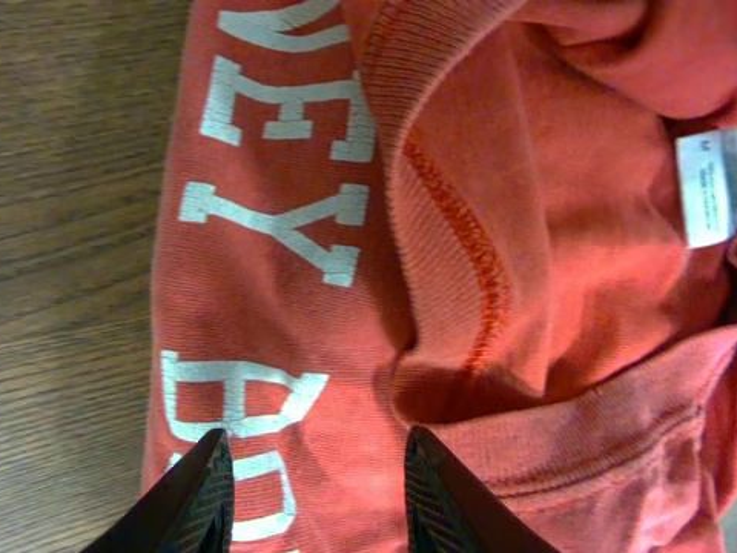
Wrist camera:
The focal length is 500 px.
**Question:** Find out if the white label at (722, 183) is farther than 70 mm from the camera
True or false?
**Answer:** true

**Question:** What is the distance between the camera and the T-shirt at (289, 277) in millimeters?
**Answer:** ~108 mm

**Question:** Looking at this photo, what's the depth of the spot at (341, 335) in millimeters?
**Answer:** ~110 mm

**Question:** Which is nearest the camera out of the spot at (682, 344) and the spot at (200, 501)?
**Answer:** the spot at (200, 501)

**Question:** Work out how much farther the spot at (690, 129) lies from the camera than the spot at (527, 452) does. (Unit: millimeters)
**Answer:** ~35 mm

